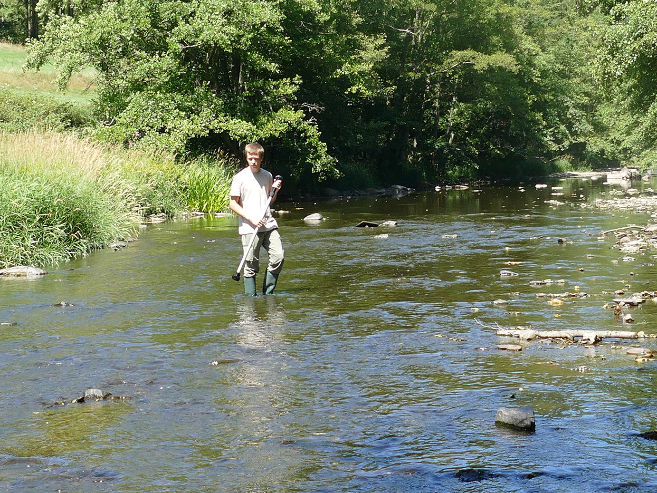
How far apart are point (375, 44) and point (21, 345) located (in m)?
36.5

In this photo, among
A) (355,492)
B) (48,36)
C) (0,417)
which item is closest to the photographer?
(355,492)

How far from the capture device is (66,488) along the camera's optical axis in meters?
4.45

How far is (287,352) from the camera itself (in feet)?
25.1

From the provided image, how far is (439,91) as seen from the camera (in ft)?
168

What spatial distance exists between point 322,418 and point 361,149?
3831 centimetres

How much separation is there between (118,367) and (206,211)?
20430mm

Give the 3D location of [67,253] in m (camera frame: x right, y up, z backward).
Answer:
(-4.97, -0.14, -15.30)

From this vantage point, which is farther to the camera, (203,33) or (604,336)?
(203,33)

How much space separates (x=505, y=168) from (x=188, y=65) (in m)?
31.4

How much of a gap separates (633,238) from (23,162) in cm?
1319

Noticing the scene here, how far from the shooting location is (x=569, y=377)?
6436mm

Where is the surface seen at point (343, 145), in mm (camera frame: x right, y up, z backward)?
(778, 5337, -42245)

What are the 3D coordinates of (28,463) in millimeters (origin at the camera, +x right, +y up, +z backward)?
(-1809, -1309, -4841)

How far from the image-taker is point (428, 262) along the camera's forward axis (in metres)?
14.1

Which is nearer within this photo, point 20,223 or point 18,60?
point 20,223

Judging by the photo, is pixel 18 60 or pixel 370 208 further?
pixel 18 60

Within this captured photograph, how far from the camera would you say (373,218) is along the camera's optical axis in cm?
2448

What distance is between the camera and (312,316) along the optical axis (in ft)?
30.7

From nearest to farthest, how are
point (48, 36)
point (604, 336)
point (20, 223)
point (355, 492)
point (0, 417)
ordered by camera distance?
point (355, 492)
point (0, 417)
point (604, 336)
point (20, 223)
point (48, 36)

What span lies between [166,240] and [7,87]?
2699 cm

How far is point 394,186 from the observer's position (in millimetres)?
43632

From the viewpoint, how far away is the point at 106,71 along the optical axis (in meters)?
32.6
